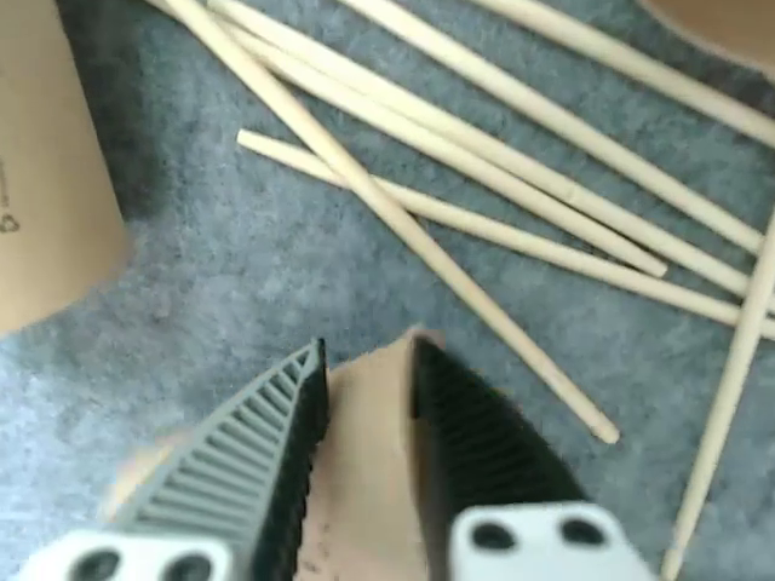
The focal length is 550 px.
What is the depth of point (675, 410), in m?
0.174
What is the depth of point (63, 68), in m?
0.107
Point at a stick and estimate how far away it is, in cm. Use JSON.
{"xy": [281, 105], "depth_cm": 13.0}
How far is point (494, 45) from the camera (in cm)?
13.5
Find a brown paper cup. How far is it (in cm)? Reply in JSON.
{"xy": [63, 235], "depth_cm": 10.6}
